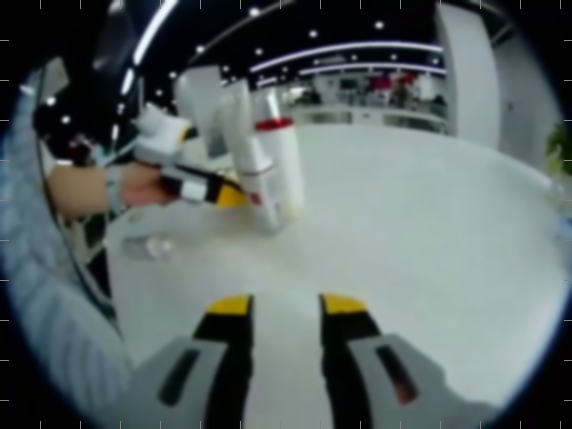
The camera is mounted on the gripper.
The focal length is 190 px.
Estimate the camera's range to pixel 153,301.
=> Estimated at 16.1 centimetres.
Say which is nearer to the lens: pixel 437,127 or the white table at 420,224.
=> The white table at 420,224 is nearer.
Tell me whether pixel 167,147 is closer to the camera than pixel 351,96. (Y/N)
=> Y
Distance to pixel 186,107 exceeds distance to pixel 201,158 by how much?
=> Pixel 186,107 is farther by 128.3 centimetres.
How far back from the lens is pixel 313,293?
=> 15.6 centimetres.
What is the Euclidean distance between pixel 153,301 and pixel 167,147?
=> About 18.9 centimetres.
